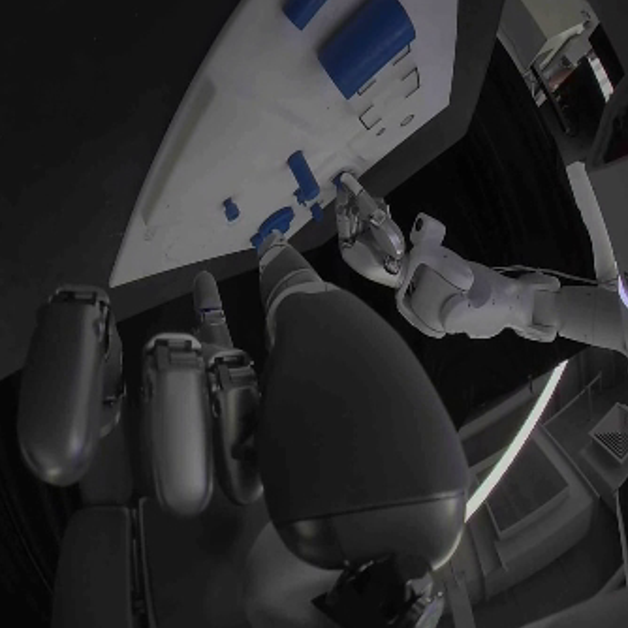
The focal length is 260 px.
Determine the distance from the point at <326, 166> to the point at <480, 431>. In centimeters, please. The distance is about 235.5 centimeters.
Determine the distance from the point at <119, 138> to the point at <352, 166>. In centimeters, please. The distance is about 33.0 centimeters.
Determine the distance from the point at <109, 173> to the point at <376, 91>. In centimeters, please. The distance is about 22.1 centimeters.
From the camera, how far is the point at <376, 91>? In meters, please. Approximately 0.192 meters.
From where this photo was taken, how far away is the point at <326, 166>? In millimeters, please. The depth is 310 millimeters.
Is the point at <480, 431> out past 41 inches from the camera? yes
